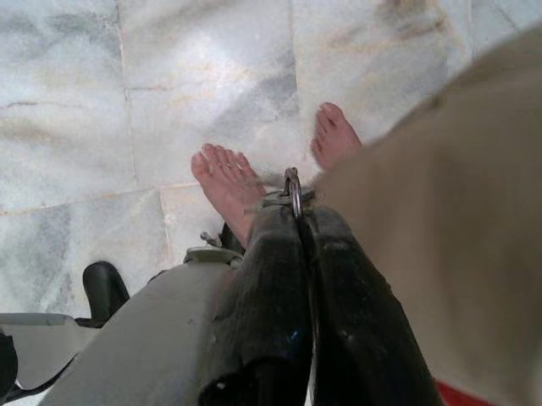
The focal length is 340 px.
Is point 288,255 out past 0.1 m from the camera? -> no
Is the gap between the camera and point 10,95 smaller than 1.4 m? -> yes
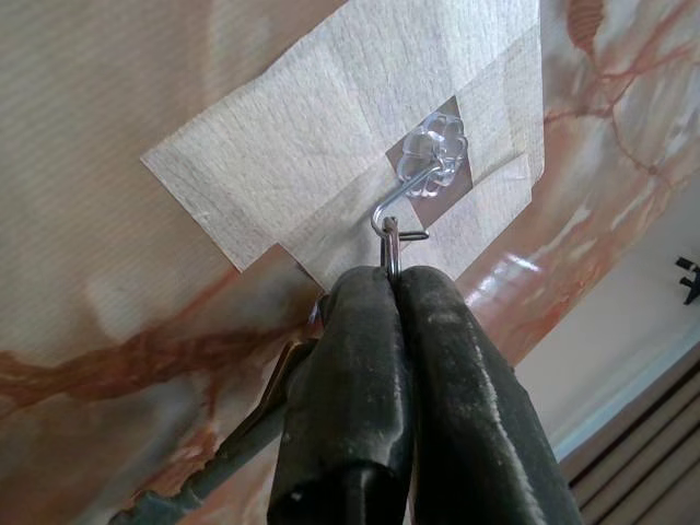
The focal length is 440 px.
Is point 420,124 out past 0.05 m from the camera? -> yes
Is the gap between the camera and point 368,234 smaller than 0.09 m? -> no
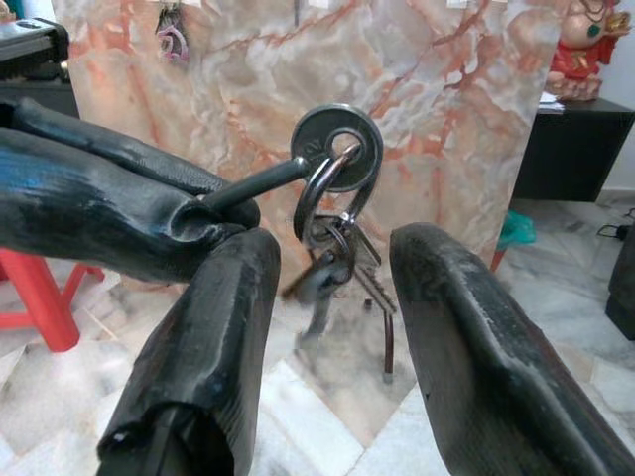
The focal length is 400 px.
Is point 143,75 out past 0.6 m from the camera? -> yes
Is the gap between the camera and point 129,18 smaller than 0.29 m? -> no
